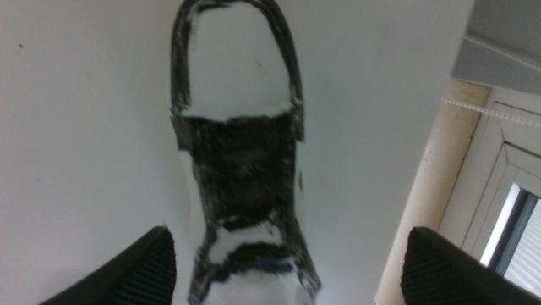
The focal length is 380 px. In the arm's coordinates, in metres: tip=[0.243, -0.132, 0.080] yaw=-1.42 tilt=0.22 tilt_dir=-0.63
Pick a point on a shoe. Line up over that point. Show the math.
Shoe: pixel (241, 161)
Where the gripper would land: (283, 247)
Offset right in the picture ≈ -0.013 m
Offset up in the picture ≈ 0.027 m
Picture right, in the arm's axes = (cos(yaw), sin(yaw)) = (cos(-1.42), sin(-1.42)) = (0.150, -0.989)
Picture up, in the arm's axes = (-sin(yaw), cos(yaw)) = (0.989, 0.150)
Move = offset right × picture right + offset up × picture up = -0.013 × (0.150, -0.989) + 0.027 × (0.989, 0.150) = (0.025, 0.017) m
Target = tip + move = (0.243, -0.132) + (0.025, 0.017) = (0.268, -0.115) m
Distance to move = √(0.025² + 0.017²) = 0.030 m
Lined up before the move (within 0.02 m)? 0.030 ≥ 0.02, so no
